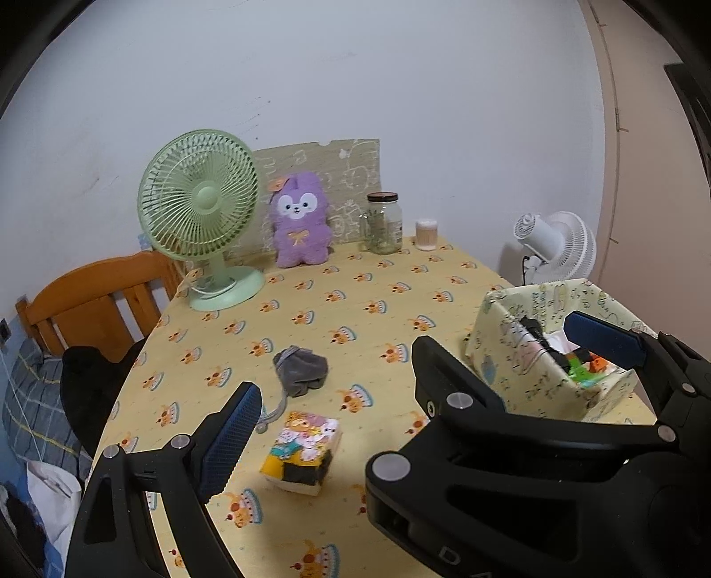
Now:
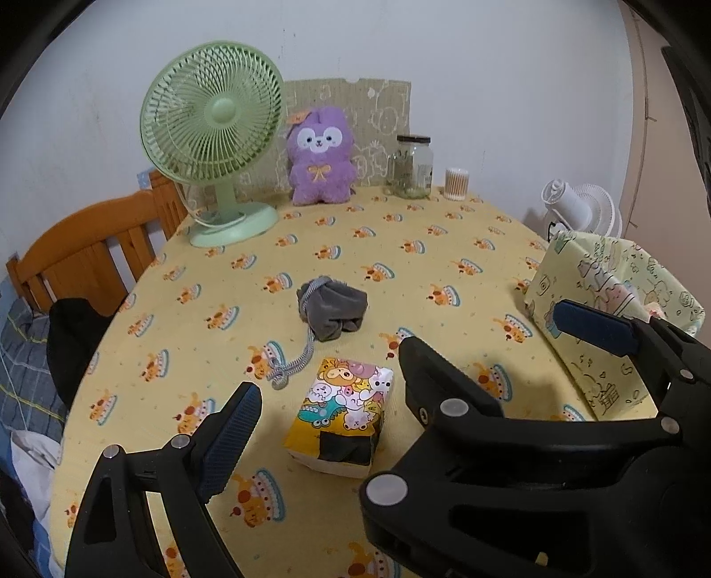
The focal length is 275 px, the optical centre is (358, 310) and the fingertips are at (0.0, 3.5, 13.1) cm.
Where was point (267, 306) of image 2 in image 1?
[253, 367]
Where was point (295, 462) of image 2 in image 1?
[269, 483]
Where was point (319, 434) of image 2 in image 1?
[282, 464]
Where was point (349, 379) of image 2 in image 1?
[306, 426]
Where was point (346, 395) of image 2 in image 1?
[303, 438]
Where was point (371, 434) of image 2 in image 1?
[318, 465]
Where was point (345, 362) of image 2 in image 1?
[305, 414]
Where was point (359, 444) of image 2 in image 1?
[309, 472]
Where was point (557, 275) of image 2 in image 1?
[486, 332]
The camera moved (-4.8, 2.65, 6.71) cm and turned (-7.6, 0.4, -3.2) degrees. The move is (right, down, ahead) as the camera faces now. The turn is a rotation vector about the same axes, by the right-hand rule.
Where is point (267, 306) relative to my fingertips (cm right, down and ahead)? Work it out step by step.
In image 1: (253, 367)
Lens distortion: too large to triangulate
Estimated depth ≈ 27.4 cm
Right of the camera ≈ -9.5 cm
Down from the camera ≈ -0.5 cm
From the fingertips = (right, down, depth) − fingertips = (-9.5, -0.5, 27.4) − (0.0, 3.5, 13.1) = (-9.5, -4.0, 14.3) cm
Between the fingers? no
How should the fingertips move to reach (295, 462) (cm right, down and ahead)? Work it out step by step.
In image 1: (269, 483)
Lens distortion: too large to triangulate
Estimated depth ≈ 15.1 cm
Right of the camera ≈ -4.0 cm
Down from the camera ≈ 9.6 cm
From the fingertips = (right, down, depth) − fingertips = (-4.0, 9.6, 15.1) − (0.0, 3.5, 13.1) = (-4.0, 6.1, 2.0) cm
Between the fingers? no
